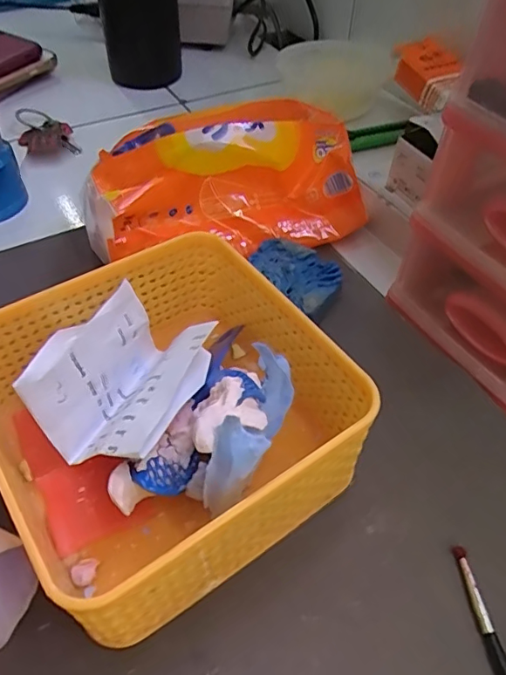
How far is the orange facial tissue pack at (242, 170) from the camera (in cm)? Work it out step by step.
Edges: (82, 204), (354, 168)
Physical size ≈ 17.3 cm
Size in the image = √((354 - 82)² + (204 - 168)²) = 274 px
Focal length ≈ 520 px
Depth = focal length · physical size / size in the image = 520 · 17.3 / 274 = 32.8 cm
